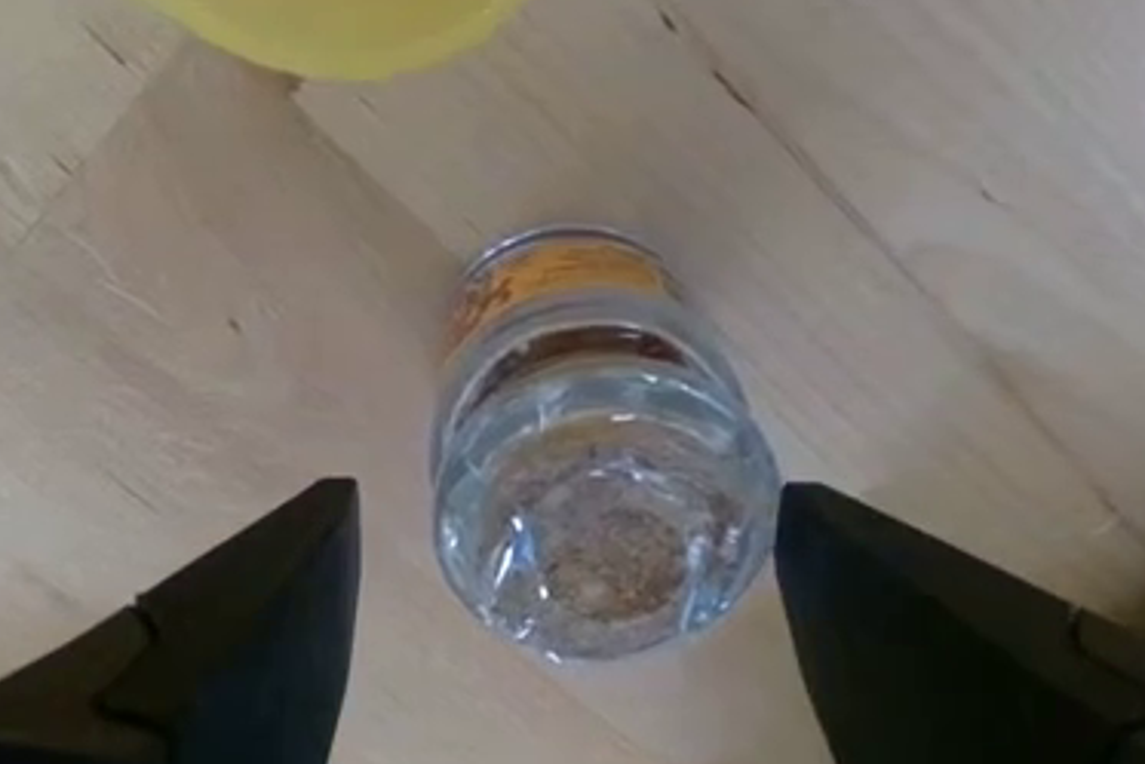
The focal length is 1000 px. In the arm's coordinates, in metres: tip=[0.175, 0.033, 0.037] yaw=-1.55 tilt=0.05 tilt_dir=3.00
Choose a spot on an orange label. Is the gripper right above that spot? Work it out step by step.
Orange label: at (563, 271)
Spot straight below the gripper: (584, 526)
Error right in the picture ~ -0.001 m
Error up in the picture ~ 0.017 m
Picture right, in the arm's axes = (cos(yaw), sin(yaw)) = (cos(-1.55), sin(-1.55)) = (0.021, -1.000)
Picture up, in the arm's axes = (-sin(yaw), cos(yaw)) = (1.000, 0.021)
Move = error right * picture right + error up * picture up = -0.001 * (0.021, -1.000) + 0.017 * (1.000, 0.021) = (0.017, 0.001) m
Goal = tip + move = (0.175, 0.033) + (0.017, 0.001) = (0.192, 0.034) m
Distance to move = sqrt(0.017**2 + 0.001**2) = 0.017 m
Lined up (within 0.02 m)? 0.017 < 0.02, so yes
